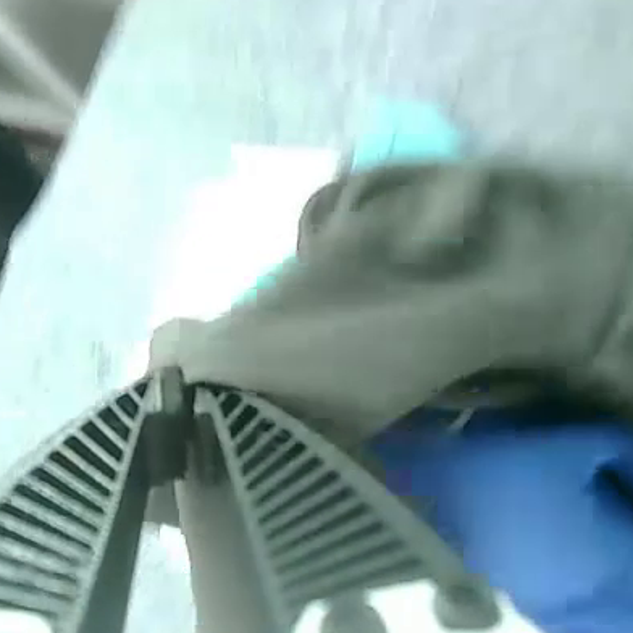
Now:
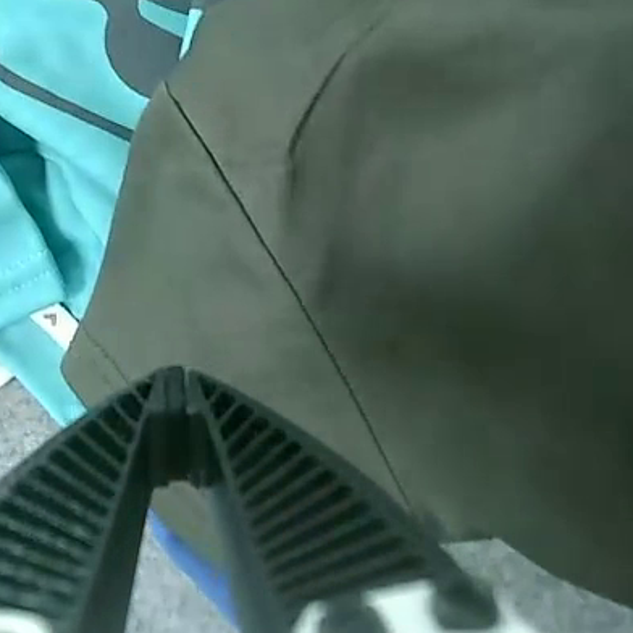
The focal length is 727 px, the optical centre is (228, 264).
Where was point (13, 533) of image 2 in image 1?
on the gripper
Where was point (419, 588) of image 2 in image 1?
on the gripper
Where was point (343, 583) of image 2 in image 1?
on the gripper
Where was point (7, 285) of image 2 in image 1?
hidden
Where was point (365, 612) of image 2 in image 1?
on the gripper
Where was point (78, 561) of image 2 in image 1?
on the gripper
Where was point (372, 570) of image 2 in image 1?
on the gripper
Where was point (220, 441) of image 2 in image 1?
on the gripper
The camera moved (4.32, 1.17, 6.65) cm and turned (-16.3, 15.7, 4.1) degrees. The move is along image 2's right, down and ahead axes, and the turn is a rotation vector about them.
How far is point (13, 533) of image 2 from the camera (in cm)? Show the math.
Match in image 1: it moves with the camera, so can't triangulate
Depth by eye ≈ 8.9 cm
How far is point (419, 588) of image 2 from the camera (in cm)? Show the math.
Match in image 1: it moves with the camera, so can't triangulate
Depth by eye ≈ 7.8 cm
